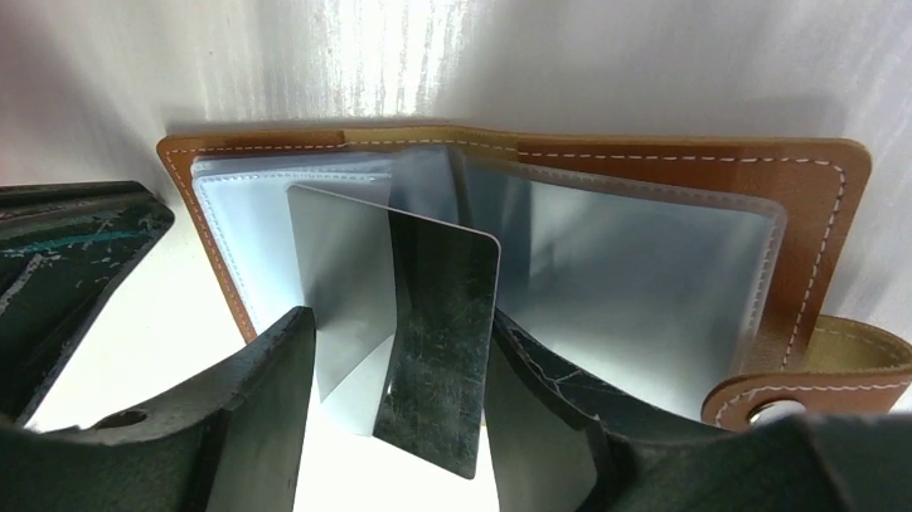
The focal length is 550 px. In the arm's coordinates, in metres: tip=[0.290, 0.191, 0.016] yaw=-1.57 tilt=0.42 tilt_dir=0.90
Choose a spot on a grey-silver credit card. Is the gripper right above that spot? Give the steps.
Grey-silver credit card: pixel (441, 328)
Where the gripper would land: (393, 316)
Gap right in the image ~ 0.016 m
Gap up in the image ~ 0.007 m (measured in the arm's xy plane; from this camera angle, the point appears below the landing spot)
Image right, in the arm's axes = (cos(yaw), sin(yaw)) = (cos(-1.57), sin(-1.57)) = (0.001, -1.000)
Image up, in the arm's axes = (-sin(yaw), cos(yaw)) = (1.000, 0.001)
Move = gap right * image right + gap up * image up = 0.016 * (0.001, -1.000) + 0.007 * (1.000, 0.001) = (0.007, -0.016) m
Goal = tip + move = (0.290, 0.191) + (0.007, -0.016) = (0.297, 0.175) m
Distance to move = sqrt(0.007**2 + (-0.016)**2) = 0.017 m
Lined up (within 0.02 m)? 0.017 < 0.02, so yes
